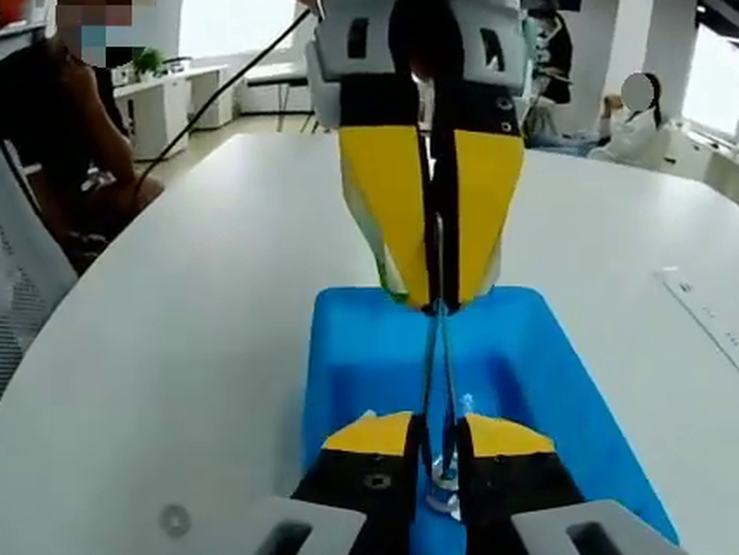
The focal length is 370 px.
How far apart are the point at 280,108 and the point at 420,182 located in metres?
4.33

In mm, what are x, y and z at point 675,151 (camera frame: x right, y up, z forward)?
(2607, 1080, 2215)

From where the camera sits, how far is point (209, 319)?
0.791ft

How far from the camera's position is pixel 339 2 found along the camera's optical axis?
0.361 ft

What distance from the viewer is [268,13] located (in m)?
3.36

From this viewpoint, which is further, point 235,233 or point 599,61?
point 599,61

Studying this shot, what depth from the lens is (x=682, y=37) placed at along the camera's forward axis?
222.1 centimetres

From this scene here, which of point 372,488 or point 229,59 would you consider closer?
point 372,488

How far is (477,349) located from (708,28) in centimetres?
566.5

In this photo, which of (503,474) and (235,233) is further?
(235,233)

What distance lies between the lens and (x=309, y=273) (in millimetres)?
292

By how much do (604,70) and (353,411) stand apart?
4791 mm

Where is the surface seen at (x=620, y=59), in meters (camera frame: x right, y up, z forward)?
(2.701, 2.458, 2.851)

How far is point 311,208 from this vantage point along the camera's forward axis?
0.39 m

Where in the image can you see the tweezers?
[431, 385]

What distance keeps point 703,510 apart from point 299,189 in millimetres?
478

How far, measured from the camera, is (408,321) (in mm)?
198

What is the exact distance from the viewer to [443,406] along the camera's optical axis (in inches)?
7.39
